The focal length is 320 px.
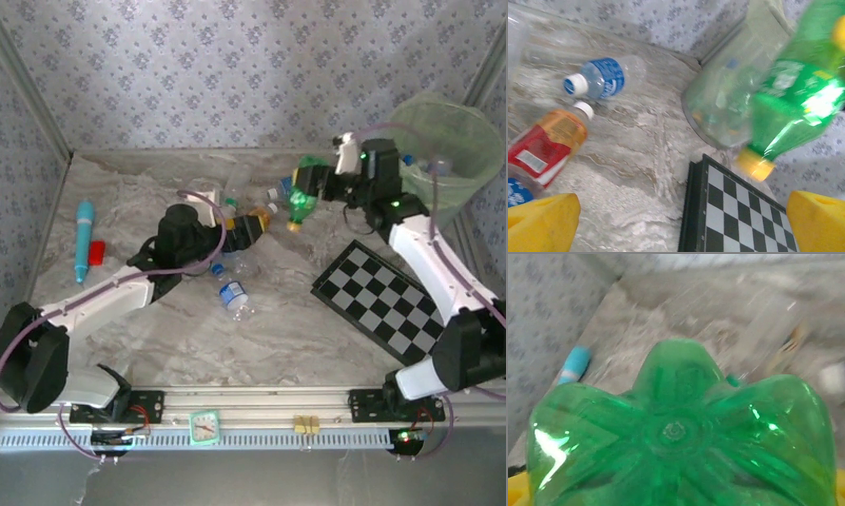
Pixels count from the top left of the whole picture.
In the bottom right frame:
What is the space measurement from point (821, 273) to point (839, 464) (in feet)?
0.896

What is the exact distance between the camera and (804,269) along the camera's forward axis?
476mm

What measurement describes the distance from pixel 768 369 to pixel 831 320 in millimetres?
115

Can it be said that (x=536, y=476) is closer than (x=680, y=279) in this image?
Yes

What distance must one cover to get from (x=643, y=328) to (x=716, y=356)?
8.21 inches

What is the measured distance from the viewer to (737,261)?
582 millimetres

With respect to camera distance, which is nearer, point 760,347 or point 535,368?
point 760,347

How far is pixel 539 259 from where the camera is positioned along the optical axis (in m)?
0.725

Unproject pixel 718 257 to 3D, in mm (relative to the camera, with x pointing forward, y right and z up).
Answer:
(594, 81, 237)

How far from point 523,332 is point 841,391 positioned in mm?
677

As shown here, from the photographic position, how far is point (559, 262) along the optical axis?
76.1 centimetres

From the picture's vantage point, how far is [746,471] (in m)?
0.069

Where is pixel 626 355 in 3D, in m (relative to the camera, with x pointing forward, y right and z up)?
(0.634, -0.099, 0.050)

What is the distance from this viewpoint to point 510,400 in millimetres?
743

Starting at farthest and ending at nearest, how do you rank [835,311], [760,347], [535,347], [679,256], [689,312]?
[535,347]
[679,256]
[689,312]
[835,311]
[760,347]

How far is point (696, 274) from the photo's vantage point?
629 millimetres

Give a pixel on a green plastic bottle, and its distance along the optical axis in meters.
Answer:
[679, 437], 0.074 meters

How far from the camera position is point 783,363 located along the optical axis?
0.396 metres
